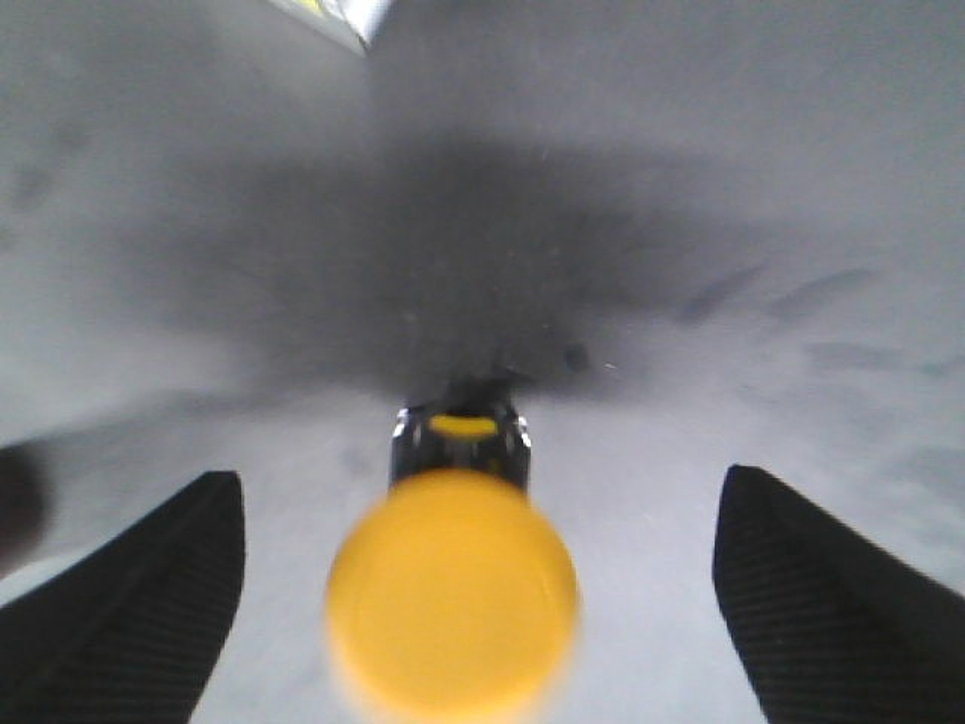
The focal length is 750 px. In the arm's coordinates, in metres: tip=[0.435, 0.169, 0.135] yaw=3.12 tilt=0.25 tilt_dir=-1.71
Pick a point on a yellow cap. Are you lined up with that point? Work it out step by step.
Yellow cap: pixel (454, 602)
Spot straight below the gripper: (482, 524)
Gap right in the picture ≈ -0.005 m
Gap up in the picture ≈ -0.006 m
Picture right, in the arm's axes = (cos(yaw), sin(yaw)) = (cos(3.12), sin(3.12)) = (-1.000, 0.022)
Picture up, in the arm's axes = (-sin(yaw), cos(yaw)) = (-0.022, -1.000)
Move = gap right × picture right + gap up × picture up = -0.005 × (-1.000, 0.022) + (-0.006) × (-0.022, -1.000) = (0.005, 0.006) m
Goal = tip + move = (0.435, 0.169) + (0.005, 0.006) = (0.440, 0.175) m
Distance to move = √(0.005² + 0.006²) = 0.008 m
Lined up (within 0.02 m)? 0.008 < 0.02, so yes
